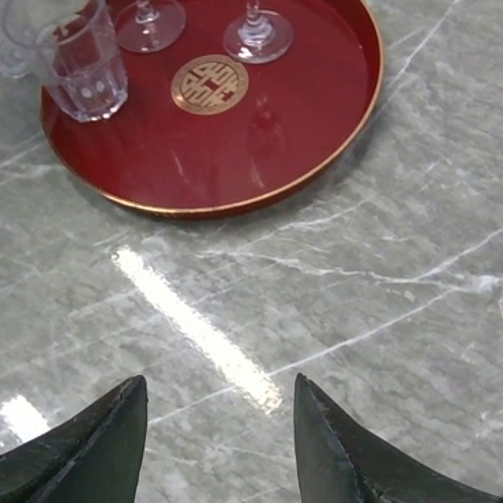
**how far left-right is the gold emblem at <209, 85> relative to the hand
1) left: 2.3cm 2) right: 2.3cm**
1

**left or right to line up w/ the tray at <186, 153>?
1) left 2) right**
1

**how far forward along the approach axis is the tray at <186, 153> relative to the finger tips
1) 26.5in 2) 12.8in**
2

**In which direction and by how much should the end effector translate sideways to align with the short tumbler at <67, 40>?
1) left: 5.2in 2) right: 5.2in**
1

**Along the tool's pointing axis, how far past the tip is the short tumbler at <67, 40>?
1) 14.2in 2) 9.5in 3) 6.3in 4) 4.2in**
1

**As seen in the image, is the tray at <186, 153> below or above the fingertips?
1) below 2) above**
2

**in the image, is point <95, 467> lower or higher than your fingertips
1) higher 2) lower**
2

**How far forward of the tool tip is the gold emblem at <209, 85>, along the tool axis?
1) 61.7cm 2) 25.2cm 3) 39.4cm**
3

